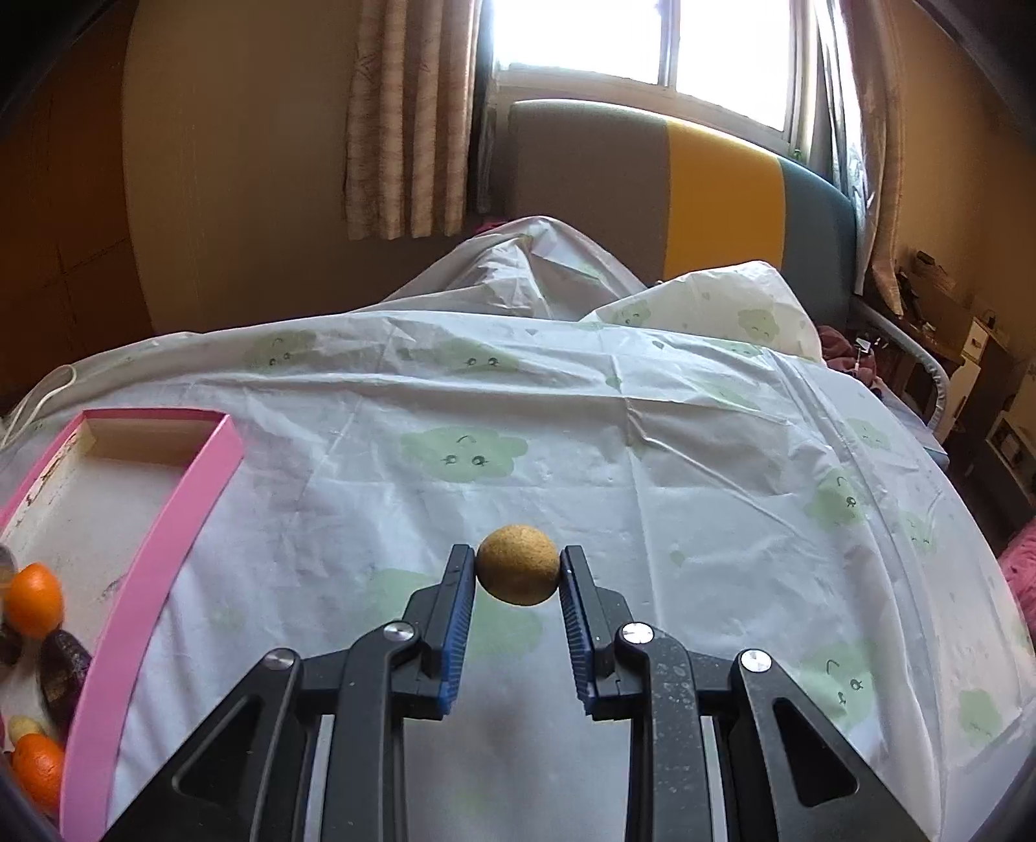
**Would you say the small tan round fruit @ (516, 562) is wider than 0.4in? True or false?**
True.

